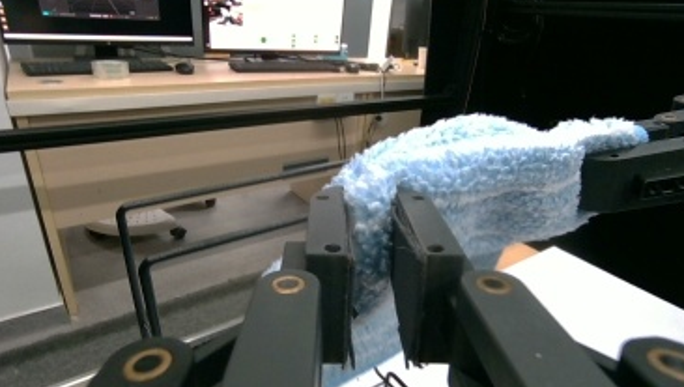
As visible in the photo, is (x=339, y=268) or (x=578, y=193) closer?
(x=339, y=268)

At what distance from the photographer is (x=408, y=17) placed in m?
2.26

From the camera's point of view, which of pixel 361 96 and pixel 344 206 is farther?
pixel 361 96

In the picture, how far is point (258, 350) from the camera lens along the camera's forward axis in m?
0.05

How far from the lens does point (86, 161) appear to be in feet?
3.85

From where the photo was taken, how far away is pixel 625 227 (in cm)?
127.2

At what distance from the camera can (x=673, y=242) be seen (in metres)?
1.17

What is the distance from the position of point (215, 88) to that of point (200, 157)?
0.819 feet

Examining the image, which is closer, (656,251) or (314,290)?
(314,290)

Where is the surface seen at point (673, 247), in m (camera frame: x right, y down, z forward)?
(0.935, 0.153, 1.173)

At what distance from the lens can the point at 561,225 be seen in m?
0.15

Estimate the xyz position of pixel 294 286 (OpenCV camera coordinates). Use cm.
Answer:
(-0.8, 1.6, 7.0)

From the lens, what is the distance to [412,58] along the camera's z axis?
7.106 ft

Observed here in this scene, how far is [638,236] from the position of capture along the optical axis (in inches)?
49.08

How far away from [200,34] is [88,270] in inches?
40.06

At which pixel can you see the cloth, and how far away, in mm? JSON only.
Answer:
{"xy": [479, 182], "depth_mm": 117}

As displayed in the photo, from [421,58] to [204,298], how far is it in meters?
1.52

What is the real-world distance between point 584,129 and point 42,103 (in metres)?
1.24
